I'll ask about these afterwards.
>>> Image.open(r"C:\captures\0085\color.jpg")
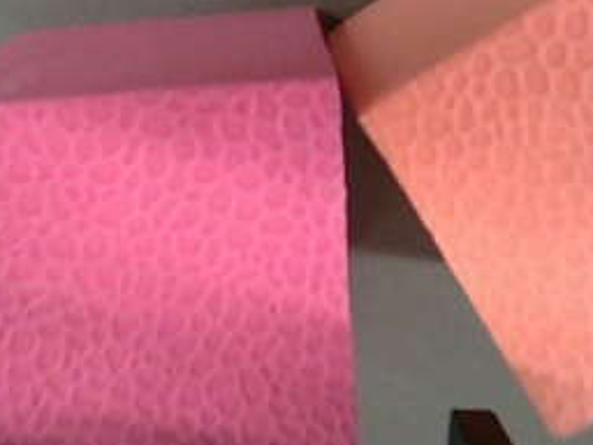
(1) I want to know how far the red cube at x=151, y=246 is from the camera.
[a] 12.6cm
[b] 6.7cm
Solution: a
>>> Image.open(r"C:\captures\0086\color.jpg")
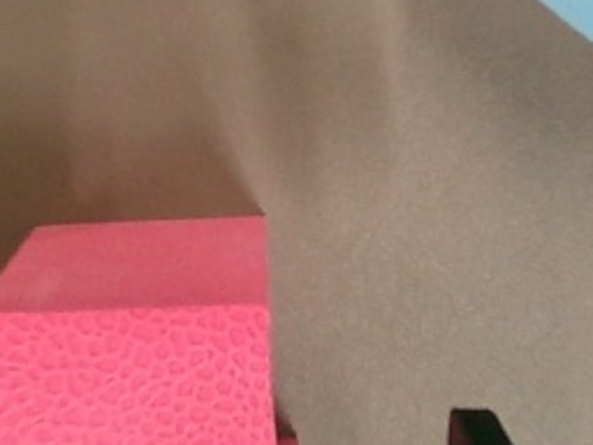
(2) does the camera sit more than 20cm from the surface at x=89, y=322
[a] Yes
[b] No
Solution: b
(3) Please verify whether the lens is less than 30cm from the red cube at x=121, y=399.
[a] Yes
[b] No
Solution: a
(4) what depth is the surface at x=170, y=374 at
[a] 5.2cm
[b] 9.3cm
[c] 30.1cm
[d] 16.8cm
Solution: d
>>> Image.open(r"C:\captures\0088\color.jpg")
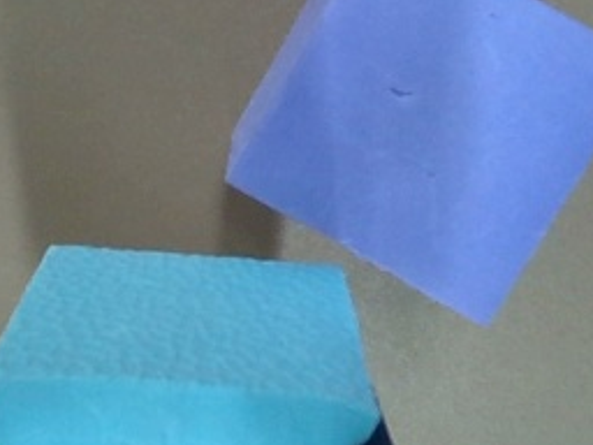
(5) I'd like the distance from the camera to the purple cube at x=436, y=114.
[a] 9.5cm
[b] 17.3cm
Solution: b
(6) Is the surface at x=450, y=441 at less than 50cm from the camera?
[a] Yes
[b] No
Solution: a
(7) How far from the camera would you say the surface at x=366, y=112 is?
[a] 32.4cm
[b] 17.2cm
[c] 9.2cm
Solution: b
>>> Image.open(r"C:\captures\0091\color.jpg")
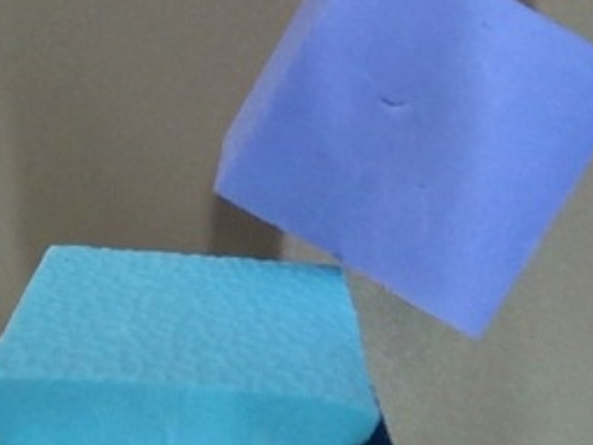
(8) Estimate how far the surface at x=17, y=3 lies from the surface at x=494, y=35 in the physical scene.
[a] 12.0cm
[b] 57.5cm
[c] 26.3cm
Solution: a
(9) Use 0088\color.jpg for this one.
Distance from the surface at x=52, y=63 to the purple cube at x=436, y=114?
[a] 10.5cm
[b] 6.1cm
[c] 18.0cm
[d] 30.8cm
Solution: a
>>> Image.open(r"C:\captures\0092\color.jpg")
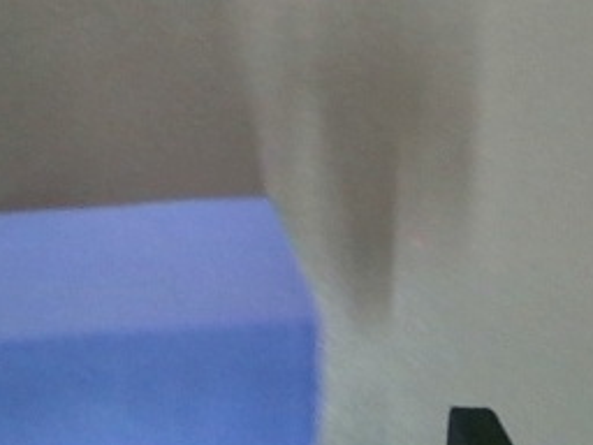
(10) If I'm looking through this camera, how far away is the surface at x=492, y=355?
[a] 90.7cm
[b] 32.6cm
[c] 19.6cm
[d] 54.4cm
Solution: c
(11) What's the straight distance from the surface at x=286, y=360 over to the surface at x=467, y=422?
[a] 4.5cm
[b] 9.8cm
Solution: a
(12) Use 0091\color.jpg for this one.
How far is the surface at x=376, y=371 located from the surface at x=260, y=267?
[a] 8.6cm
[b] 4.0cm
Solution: a
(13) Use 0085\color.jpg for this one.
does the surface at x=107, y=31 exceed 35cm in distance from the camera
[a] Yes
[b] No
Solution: b
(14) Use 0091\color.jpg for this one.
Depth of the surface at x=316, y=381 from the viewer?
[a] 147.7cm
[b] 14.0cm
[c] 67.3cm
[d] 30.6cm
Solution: b
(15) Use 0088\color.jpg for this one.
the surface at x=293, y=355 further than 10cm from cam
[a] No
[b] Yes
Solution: b
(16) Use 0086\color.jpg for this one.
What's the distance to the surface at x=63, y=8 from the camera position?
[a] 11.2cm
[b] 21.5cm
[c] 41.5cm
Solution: b
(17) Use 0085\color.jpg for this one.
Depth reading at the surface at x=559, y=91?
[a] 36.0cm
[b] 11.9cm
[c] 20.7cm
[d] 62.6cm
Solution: b
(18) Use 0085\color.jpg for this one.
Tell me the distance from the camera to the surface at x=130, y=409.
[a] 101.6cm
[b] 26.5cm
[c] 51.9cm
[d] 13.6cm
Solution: d
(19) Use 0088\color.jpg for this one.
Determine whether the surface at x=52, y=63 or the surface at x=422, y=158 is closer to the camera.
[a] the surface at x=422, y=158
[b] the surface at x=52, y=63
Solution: a
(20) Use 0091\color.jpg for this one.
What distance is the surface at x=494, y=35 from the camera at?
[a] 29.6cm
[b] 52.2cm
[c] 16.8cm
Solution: c
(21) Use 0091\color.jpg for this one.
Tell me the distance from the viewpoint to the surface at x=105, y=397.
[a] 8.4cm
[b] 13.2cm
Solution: b
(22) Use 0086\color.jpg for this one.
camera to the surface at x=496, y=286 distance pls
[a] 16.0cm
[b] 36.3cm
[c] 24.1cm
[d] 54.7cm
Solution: c
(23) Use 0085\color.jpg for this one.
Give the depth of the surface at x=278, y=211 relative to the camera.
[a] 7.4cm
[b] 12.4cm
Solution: b
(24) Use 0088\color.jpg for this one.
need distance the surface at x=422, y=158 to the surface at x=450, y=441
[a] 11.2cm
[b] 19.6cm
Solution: a
